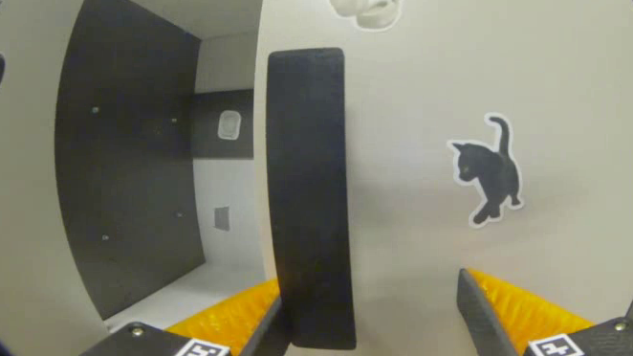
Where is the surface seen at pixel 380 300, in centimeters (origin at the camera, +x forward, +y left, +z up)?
(14.5, -3.0, -7.2)

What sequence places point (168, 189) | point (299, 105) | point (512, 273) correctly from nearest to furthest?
1. point (299, 105)
2. point (512, 273)
3. point (168, 189)

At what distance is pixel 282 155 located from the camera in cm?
11.0

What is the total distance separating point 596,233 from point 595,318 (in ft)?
0.270

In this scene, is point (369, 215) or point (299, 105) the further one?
point (369, 215)

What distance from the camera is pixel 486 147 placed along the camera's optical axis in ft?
0.412

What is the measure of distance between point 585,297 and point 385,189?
157mm

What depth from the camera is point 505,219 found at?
0.128 meters

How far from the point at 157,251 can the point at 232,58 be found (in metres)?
0.364

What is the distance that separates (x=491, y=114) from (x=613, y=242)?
0.411ft

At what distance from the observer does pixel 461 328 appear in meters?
0.140

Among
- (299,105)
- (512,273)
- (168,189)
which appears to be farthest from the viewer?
(168,189)

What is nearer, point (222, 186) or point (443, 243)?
point (443, 243)

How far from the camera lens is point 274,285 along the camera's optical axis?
13.7cm

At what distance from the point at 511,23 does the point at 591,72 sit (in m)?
0.058

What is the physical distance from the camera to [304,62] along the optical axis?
0.103 metres

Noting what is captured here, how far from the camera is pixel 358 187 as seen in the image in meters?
0.139

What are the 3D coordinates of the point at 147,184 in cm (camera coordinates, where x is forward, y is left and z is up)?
(38.7, 24.2, -1.6)

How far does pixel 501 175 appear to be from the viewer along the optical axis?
0.412 feet

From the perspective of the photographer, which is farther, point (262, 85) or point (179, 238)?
point (179, 238)

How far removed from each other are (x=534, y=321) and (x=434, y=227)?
69 millimetres

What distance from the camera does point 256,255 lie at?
48.9 centimetres

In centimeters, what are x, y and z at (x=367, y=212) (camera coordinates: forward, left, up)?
(14.0, -2.3, -1.9)
